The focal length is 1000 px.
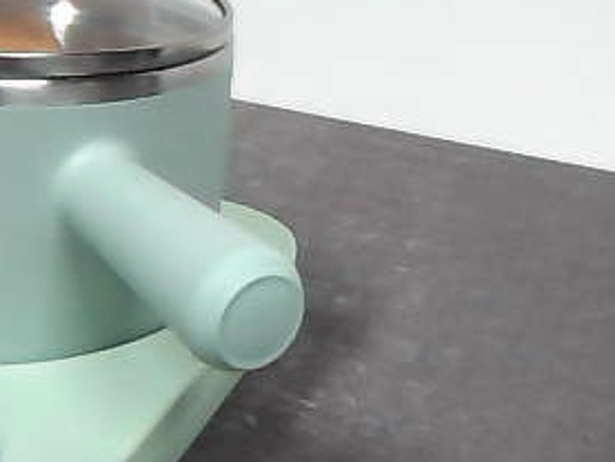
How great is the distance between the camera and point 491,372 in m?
0.437

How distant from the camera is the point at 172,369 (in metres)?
0.309

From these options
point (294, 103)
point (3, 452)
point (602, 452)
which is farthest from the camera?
point (294, 103)

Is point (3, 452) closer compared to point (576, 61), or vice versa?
point (3, 452)

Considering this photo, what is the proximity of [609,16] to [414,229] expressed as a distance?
0.225 meters

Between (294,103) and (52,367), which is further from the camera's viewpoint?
(294,103)

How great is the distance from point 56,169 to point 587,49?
497mm

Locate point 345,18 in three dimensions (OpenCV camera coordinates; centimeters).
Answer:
(2.7, -14.9, 73.2)

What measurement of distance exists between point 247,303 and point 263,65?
549mm

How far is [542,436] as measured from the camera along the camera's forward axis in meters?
0.393

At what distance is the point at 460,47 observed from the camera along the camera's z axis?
716mm

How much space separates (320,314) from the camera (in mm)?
471

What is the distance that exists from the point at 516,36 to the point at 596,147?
0.314ft

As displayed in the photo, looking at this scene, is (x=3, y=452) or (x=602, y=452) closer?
(x=3, y=452)

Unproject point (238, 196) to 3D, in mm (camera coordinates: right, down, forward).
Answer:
(-40, -20, 594)

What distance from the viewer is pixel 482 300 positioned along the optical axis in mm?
500

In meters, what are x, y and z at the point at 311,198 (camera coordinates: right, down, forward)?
(0.003, -0.019, 0.605)

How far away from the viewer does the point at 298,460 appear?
36.2 centimetres

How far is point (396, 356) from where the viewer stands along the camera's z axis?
44.1 cm

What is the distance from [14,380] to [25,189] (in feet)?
0.188

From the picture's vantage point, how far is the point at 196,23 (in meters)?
0.322

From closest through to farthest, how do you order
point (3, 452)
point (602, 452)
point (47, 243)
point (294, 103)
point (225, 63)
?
point (3, 452)
point (47, 243)
point (225, 63)
point (602, 452)
point (294, 103)
